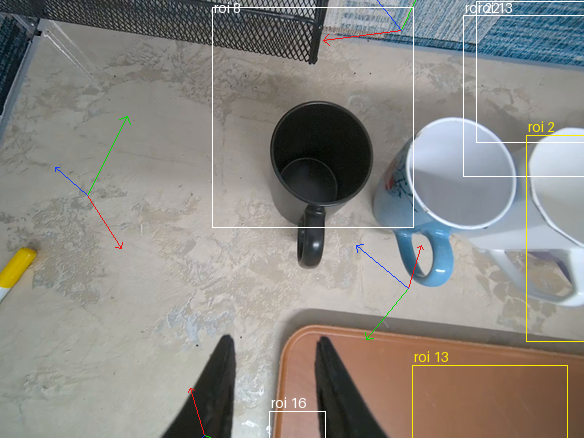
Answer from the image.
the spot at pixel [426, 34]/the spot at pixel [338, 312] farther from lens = The spot at pixel [426, 34].
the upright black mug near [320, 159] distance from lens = 27.9 centimeters.
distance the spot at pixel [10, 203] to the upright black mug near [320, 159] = 34.7 centimeters.
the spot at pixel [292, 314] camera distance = 25.7 centimeters.
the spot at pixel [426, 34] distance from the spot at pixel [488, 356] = 37.9 centimeters.
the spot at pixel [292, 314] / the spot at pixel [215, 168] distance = 17.5 centimeters.
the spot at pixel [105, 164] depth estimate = 27.3 centimeters.
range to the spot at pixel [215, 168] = 28.1 centimeters.
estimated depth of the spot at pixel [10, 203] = 25.9 centimeters.
